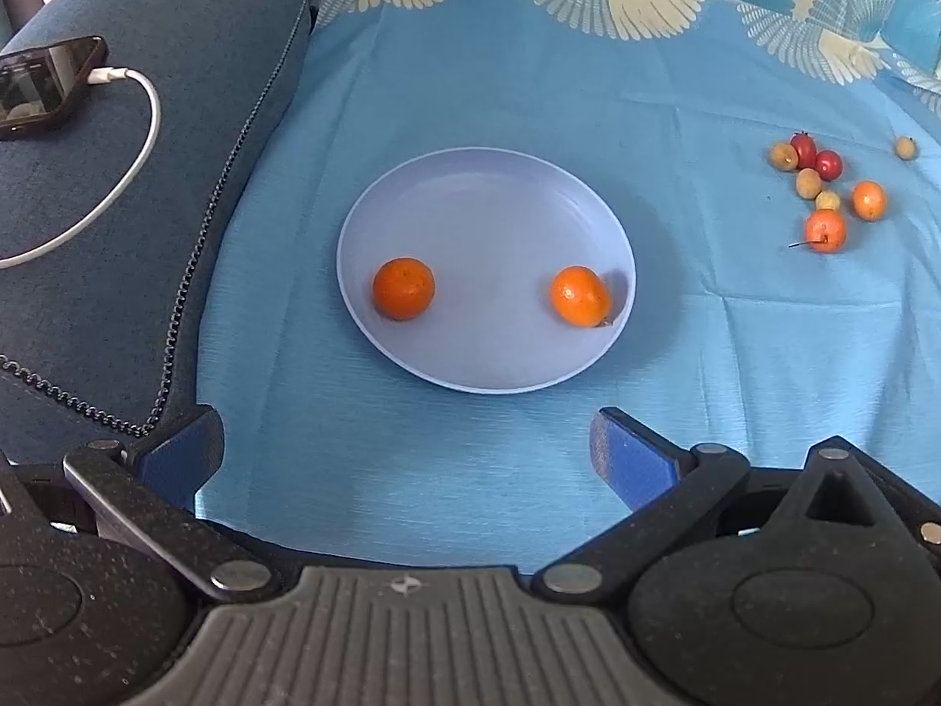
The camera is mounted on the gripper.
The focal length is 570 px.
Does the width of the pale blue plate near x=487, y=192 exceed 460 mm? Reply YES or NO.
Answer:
NO.
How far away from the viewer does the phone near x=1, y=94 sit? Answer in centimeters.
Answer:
26 cm.
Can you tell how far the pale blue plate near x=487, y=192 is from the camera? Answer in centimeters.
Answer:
42 cm.
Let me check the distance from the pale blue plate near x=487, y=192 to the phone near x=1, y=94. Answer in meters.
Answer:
0.34 m.
